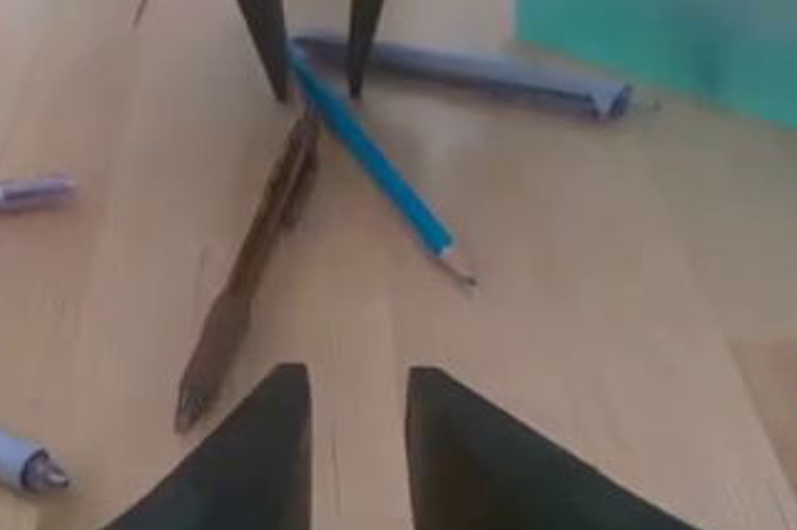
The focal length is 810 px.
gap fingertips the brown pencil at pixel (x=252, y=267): 150 mm
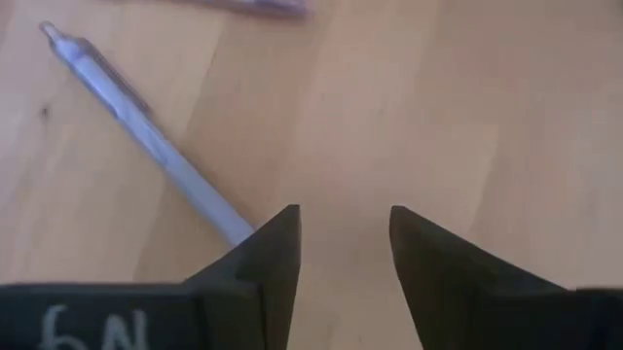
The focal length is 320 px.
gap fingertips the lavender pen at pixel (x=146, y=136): 94 mm
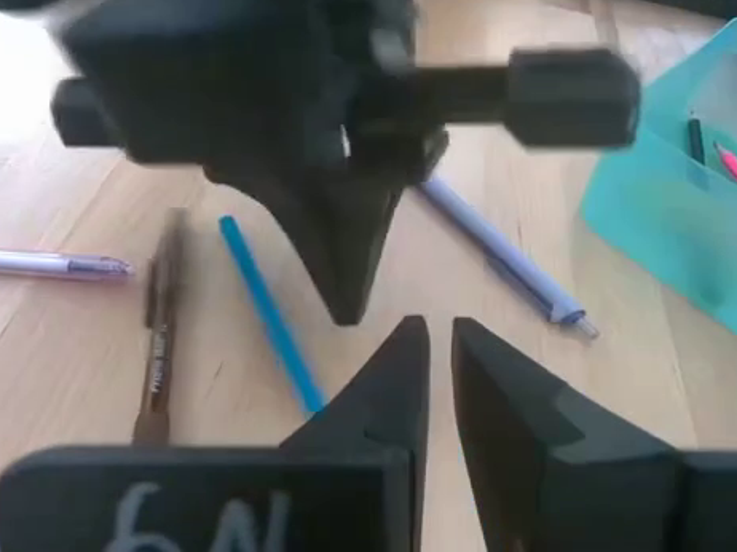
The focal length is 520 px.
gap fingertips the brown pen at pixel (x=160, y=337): 135 mm
